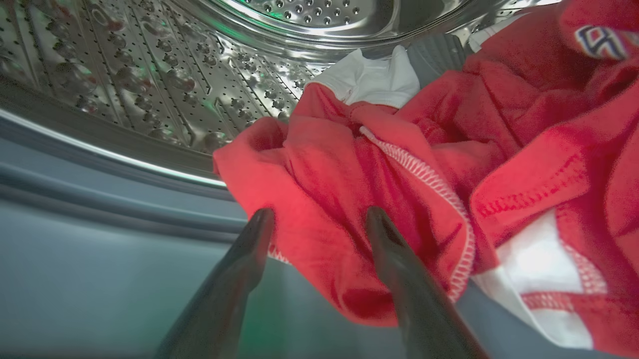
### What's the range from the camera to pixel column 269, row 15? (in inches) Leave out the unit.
13.2

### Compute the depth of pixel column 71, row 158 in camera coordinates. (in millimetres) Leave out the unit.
125

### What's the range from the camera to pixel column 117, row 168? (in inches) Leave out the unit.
5.4

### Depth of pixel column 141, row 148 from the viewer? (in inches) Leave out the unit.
5.8

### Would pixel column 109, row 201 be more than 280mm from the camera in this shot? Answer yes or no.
No

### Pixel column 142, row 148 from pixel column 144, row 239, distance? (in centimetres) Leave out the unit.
6.0

